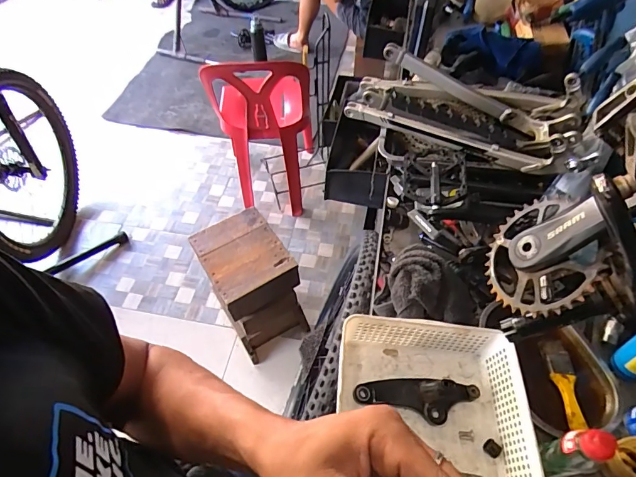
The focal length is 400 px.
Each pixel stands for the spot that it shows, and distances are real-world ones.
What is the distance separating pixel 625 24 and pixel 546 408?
2.393 feet

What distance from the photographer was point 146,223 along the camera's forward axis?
187.3 cm

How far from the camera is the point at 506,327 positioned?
1.536 feet

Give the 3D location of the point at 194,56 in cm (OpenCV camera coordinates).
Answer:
(-77.2, -113.7, 252.1)

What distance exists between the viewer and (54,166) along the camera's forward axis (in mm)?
1782

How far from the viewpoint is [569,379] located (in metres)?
0.59

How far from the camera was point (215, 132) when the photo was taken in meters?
2.21

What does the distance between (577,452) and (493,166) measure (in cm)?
48.2

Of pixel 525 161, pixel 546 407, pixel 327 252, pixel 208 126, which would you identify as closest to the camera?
pixel 546 407

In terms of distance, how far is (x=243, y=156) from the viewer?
1.67m

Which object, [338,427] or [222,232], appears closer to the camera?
[338,427]

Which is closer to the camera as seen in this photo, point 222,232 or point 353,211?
point 222,232

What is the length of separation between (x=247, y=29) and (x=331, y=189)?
2002mm

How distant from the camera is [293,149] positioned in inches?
69.39

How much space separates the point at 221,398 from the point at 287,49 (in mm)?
2755

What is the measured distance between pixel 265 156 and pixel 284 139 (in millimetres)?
410

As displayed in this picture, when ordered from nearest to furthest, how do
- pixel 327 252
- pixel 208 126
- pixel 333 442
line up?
pixel 333 442 → pixel 327 252 → pixel 208 126

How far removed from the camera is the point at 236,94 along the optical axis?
1728 mm

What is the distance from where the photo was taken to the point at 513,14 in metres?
1.19

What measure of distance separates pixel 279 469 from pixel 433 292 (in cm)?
42.7

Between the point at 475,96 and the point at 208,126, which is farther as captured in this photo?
the point at 208,126

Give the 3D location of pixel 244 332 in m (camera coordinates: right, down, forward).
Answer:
(-0.252, 0.324, 1.388)

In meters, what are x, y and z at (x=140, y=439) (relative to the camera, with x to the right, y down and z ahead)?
(-0.165, 0.187, 0.377)
